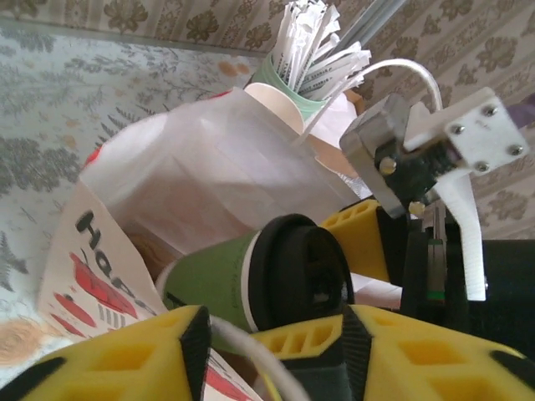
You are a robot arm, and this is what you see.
(1) Depth from the camera, the takeout coffee as reference: is the cream cup closer or farther?
A. closer
B. farther
Solution: B
(2) Toward the cream cup in the image: is the takeout coffee moved up or down?
A. up
B. down
Solution: A
